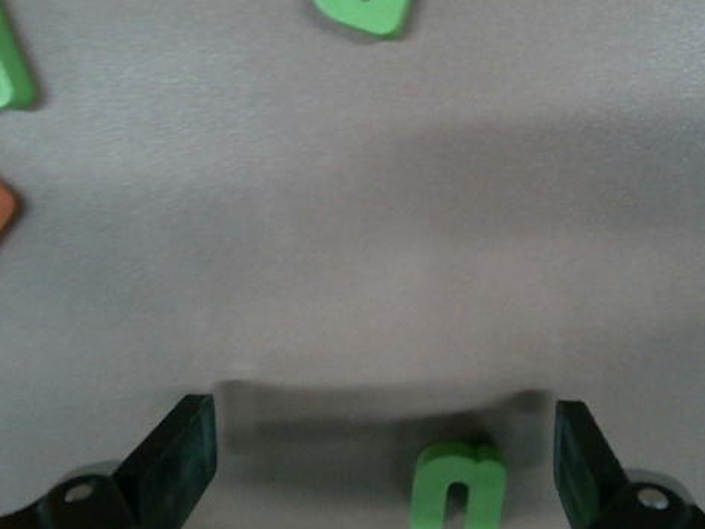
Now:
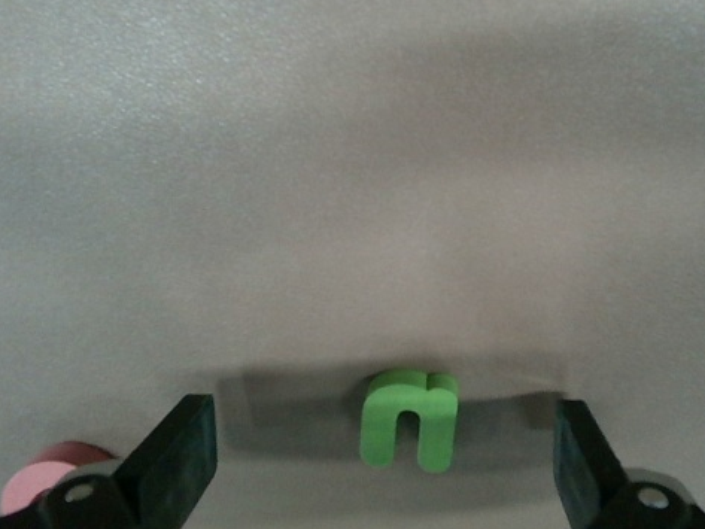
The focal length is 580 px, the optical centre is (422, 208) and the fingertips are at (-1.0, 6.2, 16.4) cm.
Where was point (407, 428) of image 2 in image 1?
[457, 501]
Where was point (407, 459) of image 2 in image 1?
out of view
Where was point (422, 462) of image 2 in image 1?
out of view
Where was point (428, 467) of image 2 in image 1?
out of view
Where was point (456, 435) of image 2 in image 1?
[504, 509]
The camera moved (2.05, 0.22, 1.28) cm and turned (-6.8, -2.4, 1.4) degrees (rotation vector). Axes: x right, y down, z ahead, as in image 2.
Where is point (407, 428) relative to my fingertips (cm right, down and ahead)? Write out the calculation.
Match in image 1: (457, 501)
Lens distortion: small
Corrected for the turn = (457, 501) rotated by (6.8, 2.4, -1.4) degrees = (485, 419)
Disparity in x = 485 - 407 = 78 px
Pixels from centre = 485 - 422 = 63 px
Depth = (focal length * move right - pixels from centre * move ahead) / disparity = (580 * 2.05 - 63 * 1.28) / 78 = (1189 - 80.64) / 78 = 1108.36 / 78 = 14.2 cm
Right of the camera = (x - centre x) * depth / focal length = (407 - 422) * 14.2 / 580 = -0.4 cm
Down from the camera = (y - centre y) * depth / focal length = (428 - 208) * 14.2 / 580 = 5.4 cm
From the fingertips = (right, down, depth) - fingertips = (-0.4, 5.4, 14.2) - (-1.0, 6.2, 16.4) = (0.6, -0.8, -2.2) cm
Between the fingers? yes
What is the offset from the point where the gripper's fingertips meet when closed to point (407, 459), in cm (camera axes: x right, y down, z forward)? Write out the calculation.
Match in image 1: out of view, so can't triangulate
Depth by eye ≈ 15.4 cm
Right of the camera = (x - centre x) * depth / focal length = (407 - 422) * 15.4 / 580 = -0.4 cm
Down from the camera = (y - centre y) * depth / focal length = (459 - 208) * 15.4 / 580 = 6.7 cm
From the fingertips = (right, down, depth) - fingertips = (-0.4, 6.7, 15.4) - (-1.0, 6.2, 16.4) = (0.6, 0.5, -1.0) cm
Between the fingers? yes
